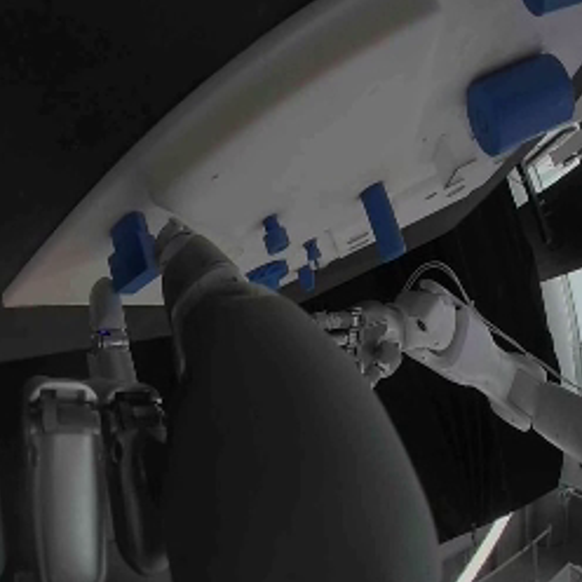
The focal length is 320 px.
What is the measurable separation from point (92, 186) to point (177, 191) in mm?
39

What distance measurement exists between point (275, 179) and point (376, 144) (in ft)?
0.168

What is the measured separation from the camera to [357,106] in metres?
0.113

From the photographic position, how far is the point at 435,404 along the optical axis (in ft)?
4.288

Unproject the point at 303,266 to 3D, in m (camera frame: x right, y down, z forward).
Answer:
(0.017, -0.025, 0.411)

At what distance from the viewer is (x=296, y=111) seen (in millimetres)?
101

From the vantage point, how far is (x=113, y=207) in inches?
4.57

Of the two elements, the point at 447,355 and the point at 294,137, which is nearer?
the point at 294,137

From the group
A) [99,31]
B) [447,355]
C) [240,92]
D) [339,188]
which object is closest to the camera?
[99,31]

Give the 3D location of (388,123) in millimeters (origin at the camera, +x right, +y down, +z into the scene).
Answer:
(44, -57, 133)

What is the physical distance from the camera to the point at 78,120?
80 mm

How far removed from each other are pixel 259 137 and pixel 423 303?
491 mm

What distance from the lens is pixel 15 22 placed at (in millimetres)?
44

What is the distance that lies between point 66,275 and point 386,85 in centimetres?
16.6

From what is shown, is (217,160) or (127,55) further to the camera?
(217,160)

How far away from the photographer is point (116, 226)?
0.125m

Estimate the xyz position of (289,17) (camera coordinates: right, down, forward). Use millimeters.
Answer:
(5, -70, 92)

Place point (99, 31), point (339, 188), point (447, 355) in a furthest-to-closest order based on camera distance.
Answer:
point (447, 355)
point (339, 188)
point (99, 31)

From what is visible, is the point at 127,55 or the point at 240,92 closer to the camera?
the point at 127,55

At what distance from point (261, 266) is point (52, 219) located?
22.0 cm

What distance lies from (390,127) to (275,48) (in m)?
0.066

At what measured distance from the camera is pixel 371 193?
195 millimetres

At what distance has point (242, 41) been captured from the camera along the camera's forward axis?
0.301 feet
